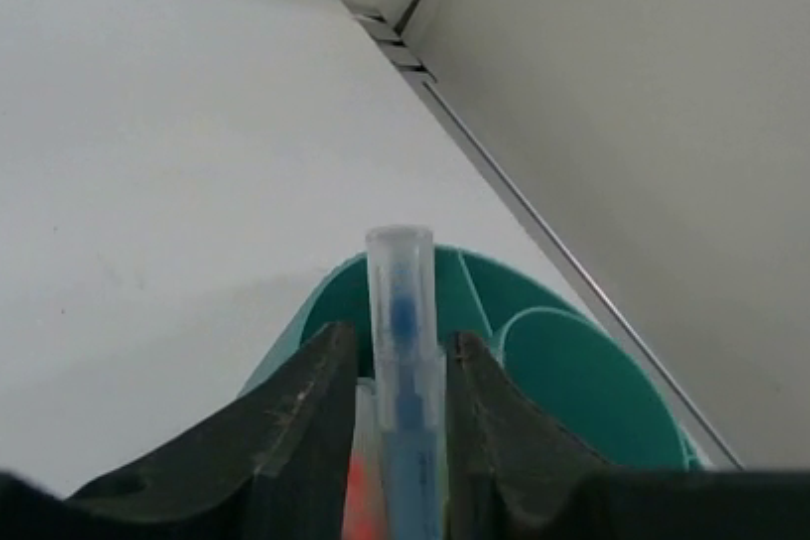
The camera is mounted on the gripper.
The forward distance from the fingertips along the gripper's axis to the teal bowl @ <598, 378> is 3.3 cm.
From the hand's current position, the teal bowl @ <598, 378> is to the right.
